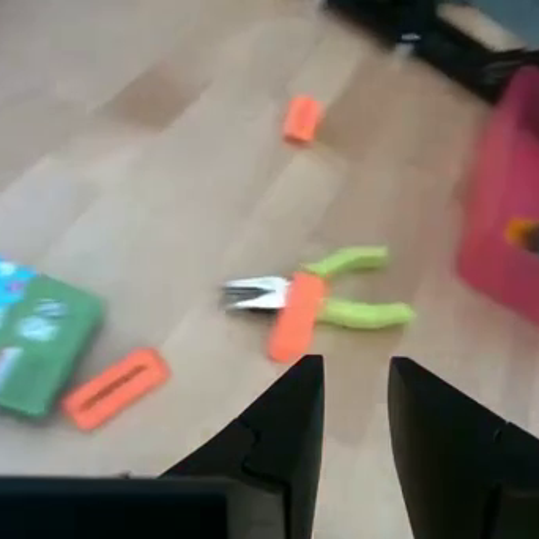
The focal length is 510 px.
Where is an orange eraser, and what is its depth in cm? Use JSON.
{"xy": [100, 399], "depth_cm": 28.3}
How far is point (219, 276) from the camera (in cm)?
35.7
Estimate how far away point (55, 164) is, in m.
0.352
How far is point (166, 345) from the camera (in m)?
0.320
